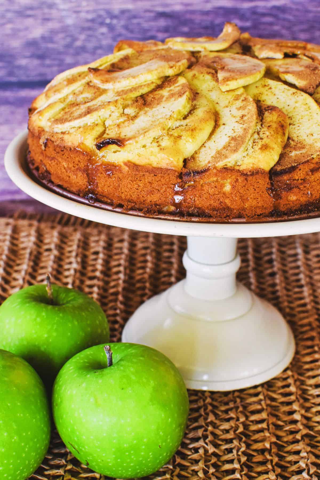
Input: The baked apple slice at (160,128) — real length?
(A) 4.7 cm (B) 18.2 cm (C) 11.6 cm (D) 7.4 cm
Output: (D)
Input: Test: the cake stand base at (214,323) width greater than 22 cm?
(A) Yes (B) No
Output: (B)
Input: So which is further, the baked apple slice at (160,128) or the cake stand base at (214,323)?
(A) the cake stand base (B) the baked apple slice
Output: (A)
